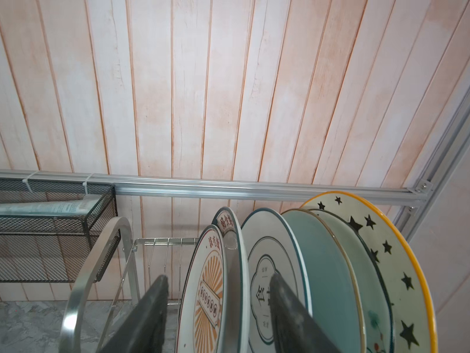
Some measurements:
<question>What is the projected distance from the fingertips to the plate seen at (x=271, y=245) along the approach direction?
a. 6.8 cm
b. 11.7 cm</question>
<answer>b</answer>
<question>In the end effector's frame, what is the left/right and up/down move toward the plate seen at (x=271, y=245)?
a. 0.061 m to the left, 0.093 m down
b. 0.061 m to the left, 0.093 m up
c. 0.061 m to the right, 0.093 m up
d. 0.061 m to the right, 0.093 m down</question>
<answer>d</answer>
